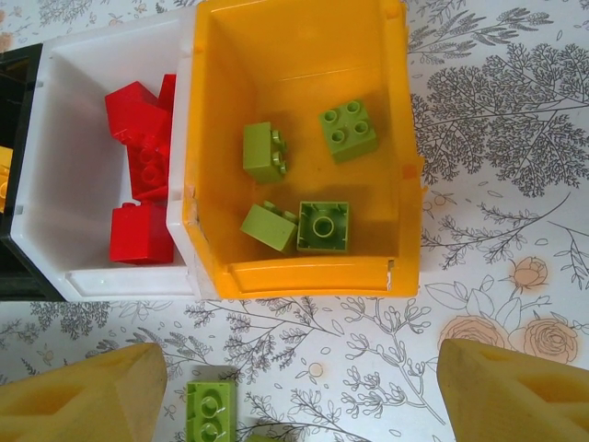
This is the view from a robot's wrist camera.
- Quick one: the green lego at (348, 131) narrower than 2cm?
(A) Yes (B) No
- (B) No
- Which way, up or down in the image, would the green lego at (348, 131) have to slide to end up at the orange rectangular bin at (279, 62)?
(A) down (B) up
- (B) up
